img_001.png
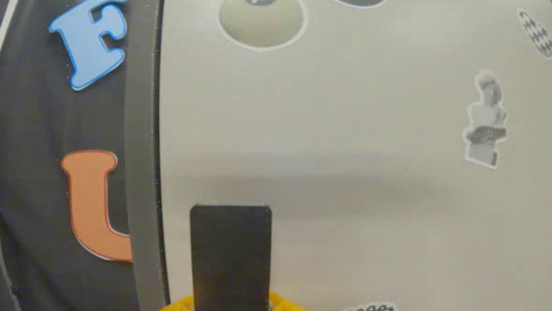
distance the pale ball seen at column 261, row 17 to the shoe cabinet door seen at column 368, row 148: 9 cm
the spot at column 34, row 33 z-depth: 66 cm
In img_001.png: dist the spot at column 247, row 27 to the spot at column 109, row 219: 67 cm
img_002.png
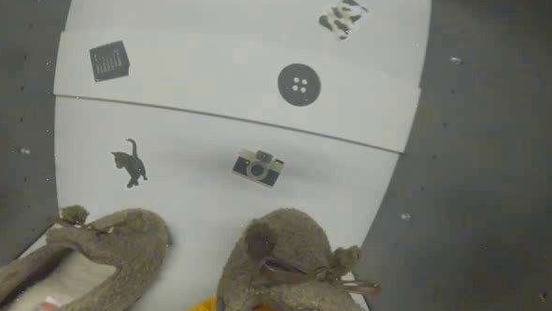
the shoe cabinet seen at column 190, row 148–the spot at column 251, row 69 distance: 10 cm
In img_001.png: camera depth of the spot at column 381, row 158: 14 cm
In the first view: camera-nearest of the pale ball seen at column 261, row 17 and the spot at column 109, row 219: the pale ball seen at column 261, row 17
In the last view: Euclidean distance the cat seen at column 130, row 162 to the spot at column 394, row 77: 27 cm
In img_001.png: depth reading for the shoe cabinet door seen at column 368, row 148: 14 cm
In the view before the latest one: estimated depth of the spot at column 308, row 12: 14 cm
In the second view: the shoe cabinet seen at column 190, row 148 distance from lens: 27 cm
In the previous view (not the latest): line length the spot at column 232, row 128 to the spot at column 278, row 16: 7 cm
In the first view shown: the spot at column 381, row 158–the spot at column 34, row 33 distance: 103 cm
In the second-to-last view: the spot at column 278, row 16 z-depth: 14 cm
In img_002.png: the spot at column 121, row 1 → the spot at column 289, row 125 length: 21 cm
